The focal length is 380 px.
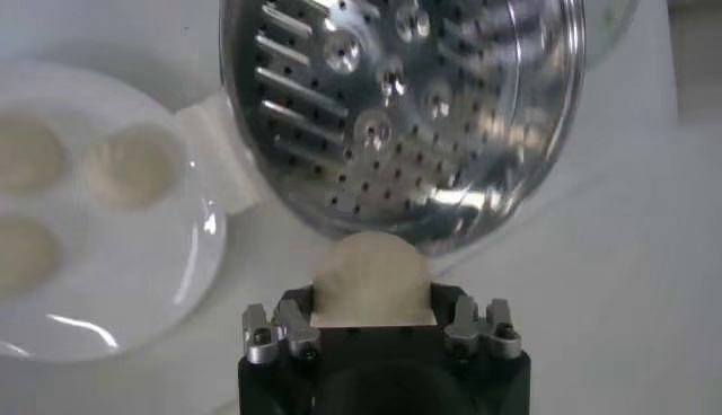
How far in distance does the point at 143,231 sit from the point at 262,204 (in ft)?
0.456

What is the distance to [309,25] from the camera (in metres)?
0.314

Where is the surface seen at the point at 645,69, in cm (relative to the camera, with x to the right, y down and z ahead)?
(47.7, -24.2, 63.0)

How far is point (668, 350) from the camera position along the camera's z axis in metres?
0.838

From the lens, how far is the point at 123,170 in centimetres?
41.7

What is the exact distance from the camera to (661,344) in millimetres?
826

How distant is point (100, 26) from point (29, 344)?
360 mm

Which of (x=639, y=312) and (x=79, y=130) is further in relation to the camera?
(x=639, y=312)

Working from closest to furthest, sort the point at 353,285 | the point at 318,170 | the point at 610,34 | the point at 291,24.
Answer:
1. the point at 353,285
2. the point at 291,24
3. the point at 318,170
4. the point at 610,34

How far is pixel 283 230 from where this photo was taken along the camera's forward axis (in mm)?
496

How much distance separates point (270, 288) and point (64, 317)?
0.765 ft

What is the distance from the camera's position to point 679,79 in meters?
0.659

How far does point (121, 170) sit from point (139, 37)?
14.6 cm

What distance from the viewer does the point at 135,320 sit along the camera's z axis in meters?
0.453

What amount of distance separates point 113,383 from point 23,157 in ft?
0.945

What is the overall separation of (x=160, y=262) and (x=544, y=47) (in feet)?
1.554

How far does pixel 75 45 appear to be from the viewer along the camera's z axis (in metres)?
0.383

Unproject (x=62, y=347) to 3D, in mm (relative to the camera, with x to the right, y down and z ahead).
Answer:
(-354, 159, 434)

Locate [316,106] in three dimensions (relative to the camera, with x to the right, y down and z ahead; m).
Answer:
(-0.044, -0.094, 0.335)

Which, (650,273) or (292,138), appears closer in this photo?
(292,138)

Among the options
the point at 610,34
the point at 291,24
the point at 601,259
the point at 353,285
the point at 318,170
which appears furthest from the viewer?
the point at 601,259

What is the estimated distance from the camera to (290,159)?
338 millimetres

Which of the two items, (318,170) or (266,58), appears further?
(318,170)
